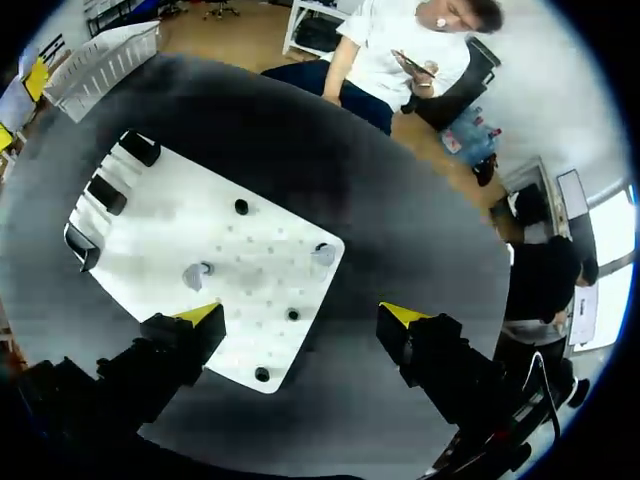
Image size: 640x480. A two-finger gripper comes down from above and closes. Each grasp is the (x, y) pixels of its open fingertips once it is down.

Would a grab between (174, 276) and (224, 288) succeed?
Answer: Yes

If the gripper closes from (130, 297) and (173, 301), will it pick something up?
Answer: No

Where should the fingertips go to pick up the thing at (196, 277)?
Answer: [[169, 274], [231, 283]]

